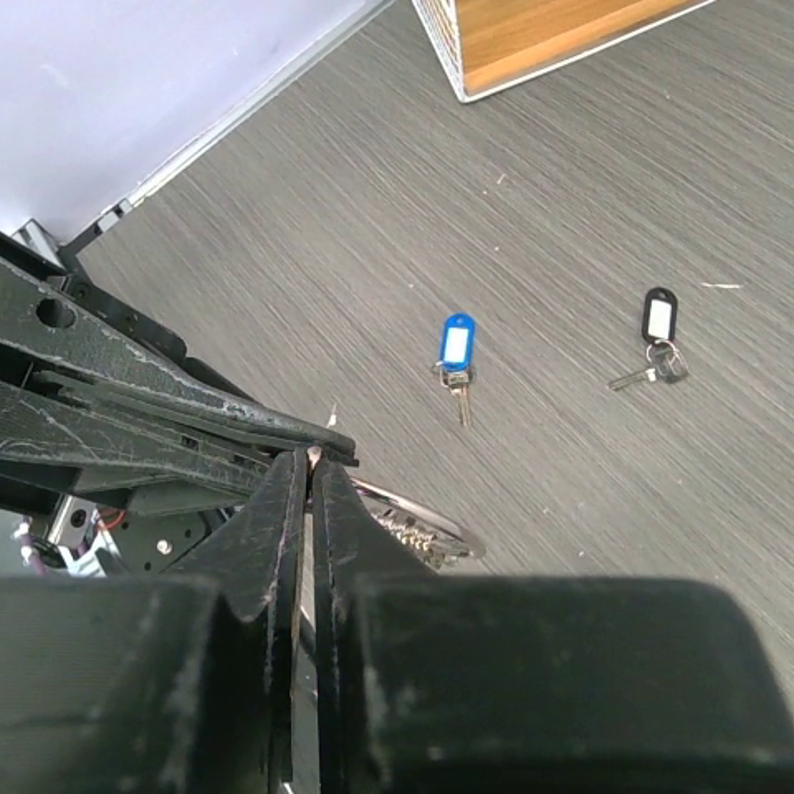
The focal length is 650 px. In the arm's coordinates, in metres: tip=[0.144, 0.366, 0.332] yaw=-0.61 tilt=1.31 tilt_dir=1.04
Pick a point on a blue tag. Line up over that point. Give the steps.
Blue tag: pixel (459, 330)
Where the gripper would land: (307, 474)
Error right in the picture ≈ 0.014 m
Error up in the picture ≈ 0.203 m
Picture right, in the arm's axes = (cos(yaw), sin(yaw)) = (cos(-0.61), sin(-0.61)) = (0.820, -0.573)
Picture up, in the arm's axes = (-sin(yaw), cos(yaw)) = (0.573, 0.820)
Move = error right × picture right + error up × picture up = 0.014 × (0.820, -0.573) + 0.203 × (0.573, 0.820) = (0.128, 0.158) m
Target = tip + move = (0.144, 0.366) + (0.128, 0.158) = (0.272, 0.524) m
Length of the move = √(0.128² + 0.158²) = 0.203 m
Lined up already (within 0.02 m)? 0.203 ≥ 0.02, so no
